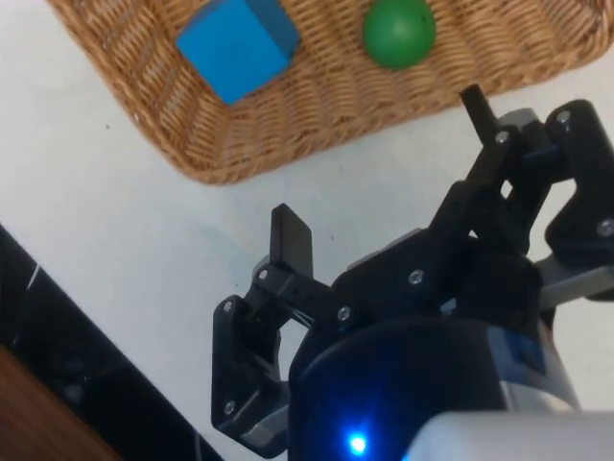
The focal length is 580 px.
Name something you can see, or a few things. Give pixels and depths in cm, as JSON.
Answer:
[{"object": "basket", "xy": [287, 130], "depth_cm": 39.5}]

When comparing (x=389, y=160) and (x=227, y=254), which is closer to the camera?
(x=389, y=160)

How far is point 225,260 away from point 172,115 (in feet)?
0.573

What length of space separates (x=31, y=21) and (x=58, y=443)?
2.086 ft

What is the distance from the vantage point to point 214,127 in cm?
42.0

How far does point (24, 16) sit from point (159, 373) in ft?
1.292

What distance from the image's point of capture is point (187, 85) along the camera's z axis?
41.0cm

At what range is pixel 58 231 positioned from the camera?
0.546m

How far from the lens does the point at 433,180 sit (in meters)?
0.455

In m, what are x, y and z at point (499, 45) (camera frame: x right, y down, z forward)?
(0.113, -0.116, 0.350)

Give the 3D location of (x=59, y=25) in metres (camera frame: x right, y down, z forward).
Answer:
(-0.177, -0.153, 0.418)

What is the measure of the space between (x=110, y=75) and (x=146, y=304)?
28.4cm

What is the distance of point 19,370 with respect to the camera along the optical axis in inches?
30.77

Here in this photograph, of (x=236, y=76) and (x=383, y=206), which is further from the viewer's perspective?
(x=383, y=206)

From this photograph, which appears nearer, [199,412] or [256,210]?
[256,210]

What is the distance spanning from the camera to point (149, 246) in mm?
540

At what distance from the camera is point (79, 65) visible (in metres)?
0.435

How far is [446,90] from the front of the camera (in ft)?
1.151
